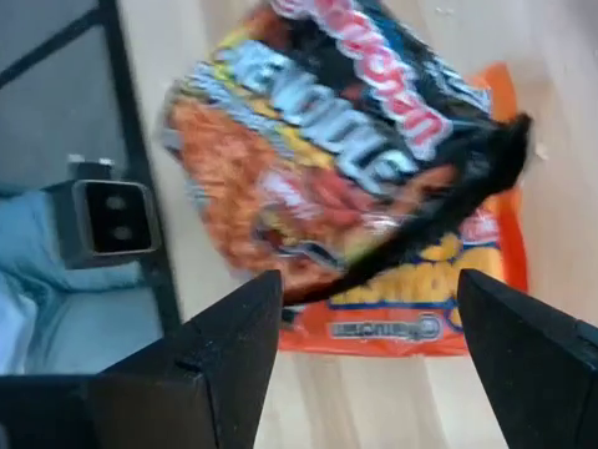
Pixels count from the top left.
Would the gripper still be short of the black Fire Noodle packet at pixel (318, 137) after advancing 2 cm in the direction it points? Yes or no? yes
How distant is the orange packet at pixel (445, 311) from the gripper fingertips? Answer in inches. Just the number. 2.3
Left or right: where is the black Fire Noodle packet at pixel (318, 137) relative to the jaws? left
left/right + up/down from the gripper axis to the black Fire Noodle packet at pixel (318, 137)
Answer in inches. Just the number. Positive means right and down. [-0.7, -1.4]
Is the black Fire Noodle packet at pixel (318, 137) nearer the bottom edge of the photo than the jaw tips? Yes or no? no
